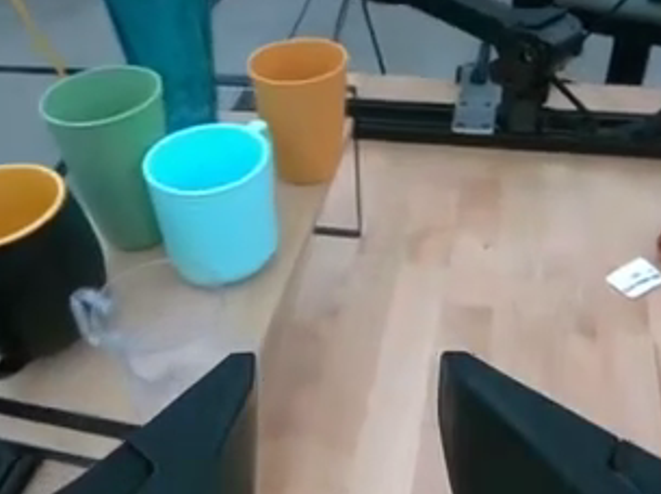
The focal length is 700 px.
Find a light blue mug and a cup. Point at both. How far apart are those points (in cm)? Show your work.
Light blue mug: at (206, 165), depth ≈ 50.2 cm
Cup: at (111, 141), depth ≈ 46.5 cm
Gap across the image ≈ 6.0 cm
Depth gap = 50.2 − 46.5 = 3.7 cm
Distance = √(gap across the image² + depth gap²) = √(6.0² + 3.7²) = 7.0 cm
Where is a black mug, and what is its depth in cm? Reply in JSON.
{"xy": [14, 282], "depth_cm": 40.1}
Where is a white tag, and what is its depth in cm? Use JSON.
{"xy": [636, 278], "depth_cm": 67.7}
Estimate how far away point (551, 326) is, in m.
0.642
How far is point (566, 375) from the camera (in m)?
0.598
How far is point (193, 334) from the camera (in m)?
0.471
